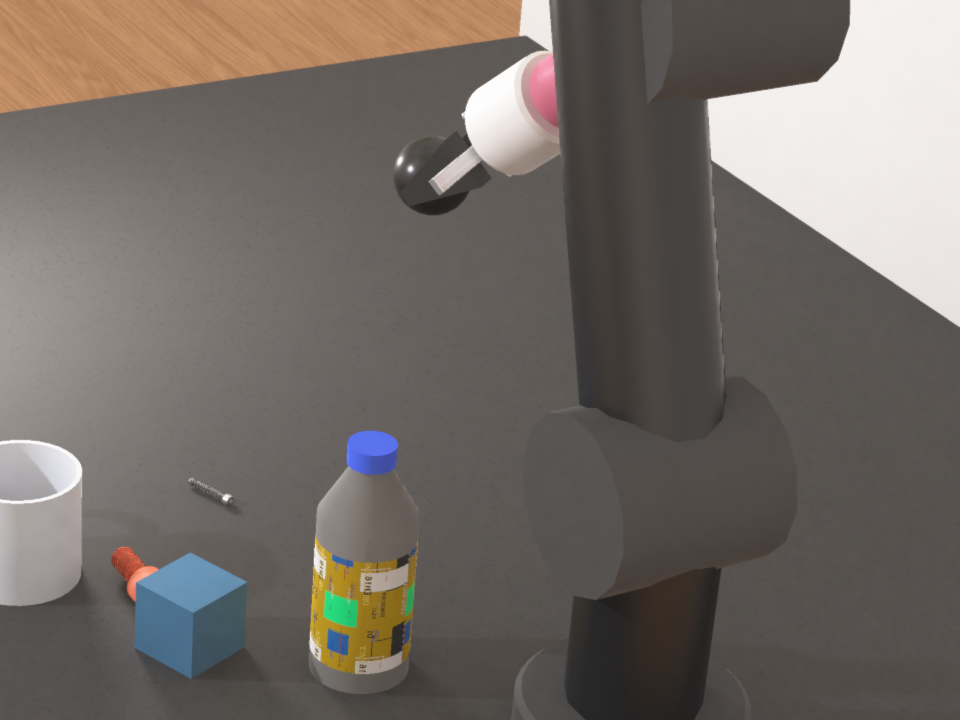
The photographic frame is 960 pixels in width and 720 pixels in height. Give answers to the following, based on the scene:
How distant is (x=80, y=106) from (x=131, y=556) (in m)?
0.786

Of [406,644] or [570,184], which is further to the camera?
[406,644]

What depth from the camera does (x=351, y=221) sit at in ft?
7.544

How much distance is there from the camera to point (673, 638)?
62.79 inches

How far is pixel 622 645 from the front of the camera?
1596mm

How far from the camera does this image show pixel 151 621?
1706mm

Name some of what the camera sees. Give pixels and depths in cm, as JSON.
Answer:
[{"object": "block", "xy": [190, 615], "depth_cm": 168.0}, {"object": "bolt", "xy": [212, 492], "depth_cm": 188.8}]

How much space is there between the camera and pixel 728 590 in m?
1.836

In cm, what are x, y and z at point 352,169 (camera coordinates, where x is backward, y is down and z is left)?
(-239.3, -16.5, 11.1)

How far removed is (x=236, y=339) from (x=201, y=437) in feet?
0.503

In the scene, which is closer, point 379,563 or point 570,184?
point 570,184

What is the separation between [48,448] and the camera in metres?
1.787

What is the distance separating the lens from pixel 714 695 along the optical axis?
1665 millimetres

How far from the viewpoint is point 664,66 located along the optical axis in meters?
1.480

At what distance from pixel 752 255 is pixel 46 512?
778 millimetres

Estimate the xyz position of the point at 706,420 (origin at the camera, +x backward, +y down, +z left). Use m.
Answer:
(-1.551, 0.034, -0.128)

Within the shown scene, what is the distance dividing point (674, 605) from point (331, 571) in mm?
218

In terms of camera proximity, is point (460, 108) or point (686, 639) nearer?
point (686, 639)
